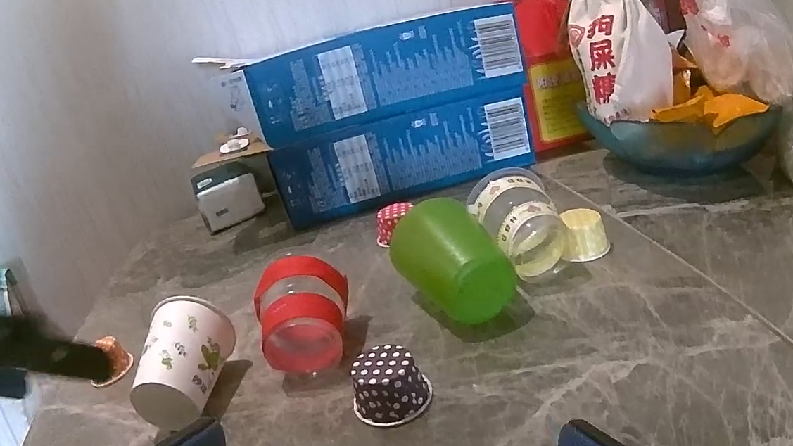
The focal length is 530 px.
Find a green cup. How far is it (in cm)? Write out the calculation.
Position in the image: (440, 247)
Opposite edges: (407, 213), (499, 312)
Apparent size = √((499 − 407)² + (312 − 213)²) = 135 px
Actual size ≈ 9.9 cm
Depth = focal length × actual size ÷ apparent size = 530 × 9.9 ÷ 135 = 38.9 cm
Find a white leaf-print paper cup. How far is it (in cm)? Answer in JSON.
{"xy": [189, 342], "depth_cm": 34.7}
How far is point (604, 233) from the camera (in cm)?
40.2
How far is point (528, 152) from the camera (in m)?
0.611
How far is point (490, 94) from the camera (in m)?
0.570
